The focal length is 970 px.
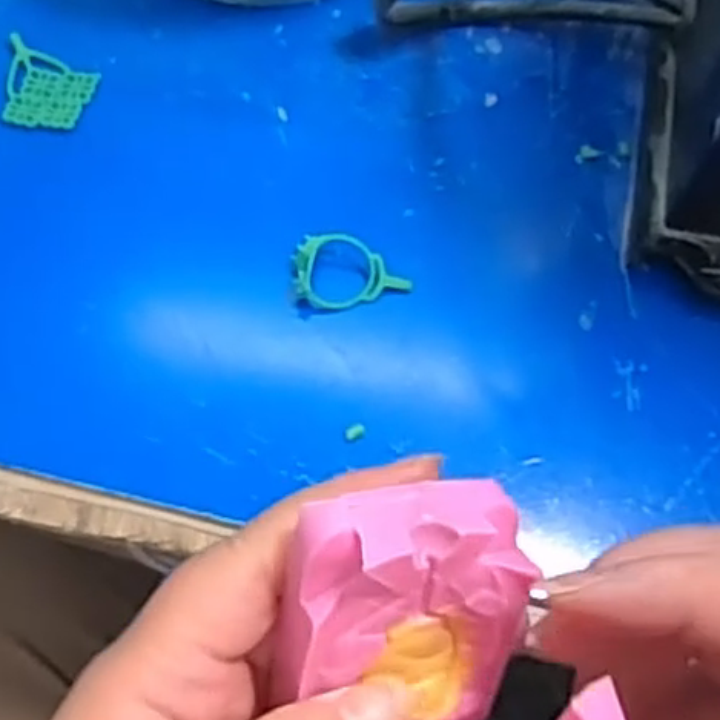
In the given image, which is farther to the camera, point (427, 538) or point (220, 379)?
point (220, 379)

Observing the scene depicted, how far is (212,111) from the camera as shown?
0.329 m

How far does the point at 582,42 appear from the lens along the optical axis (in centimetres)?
35.3

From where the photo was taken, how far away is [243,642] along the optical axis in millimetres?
192

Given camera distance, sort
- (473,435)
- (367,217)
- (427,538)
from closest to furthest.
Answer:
1. (427,538)
2. (473,435)
3. (367,217)

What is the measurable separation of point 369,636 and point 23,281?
6.54 inches

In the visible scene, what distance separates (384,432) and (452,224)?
0.245 feet

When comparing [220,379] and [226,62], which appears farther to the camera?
[226,62]

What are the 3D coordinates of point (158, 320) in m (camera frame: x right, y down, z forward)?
(-0.062, -0.012, 0.294)

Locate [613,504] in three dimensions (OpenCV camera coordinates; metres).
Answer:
(0.069, 0.039, 0.283)

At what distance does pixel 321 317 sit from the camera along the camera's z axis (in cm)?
29.9

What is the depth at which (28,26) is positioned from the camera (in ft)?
1.104

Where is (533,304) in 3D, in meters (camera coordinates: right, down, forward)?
(0.052, -0.017, 0.306)

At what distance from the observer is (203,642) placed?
0.616ft

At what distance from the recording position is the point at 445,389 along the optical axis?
291mm

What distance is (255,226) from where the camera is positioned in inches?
12.27

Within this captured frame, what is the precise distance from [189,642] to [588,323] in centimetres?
16.8

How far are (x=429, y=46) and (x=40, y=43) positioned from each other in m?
0.140

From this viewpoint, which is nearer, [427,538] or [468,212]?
[427,538]

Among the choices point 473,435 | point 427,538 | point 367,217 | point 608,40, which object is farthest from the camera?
point 608,40

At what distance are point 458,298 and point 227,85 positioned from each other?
11.2 centimetres

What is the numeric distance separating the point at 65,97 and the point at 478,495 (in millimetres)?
213

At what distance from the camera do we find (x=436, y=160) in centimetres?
32.6
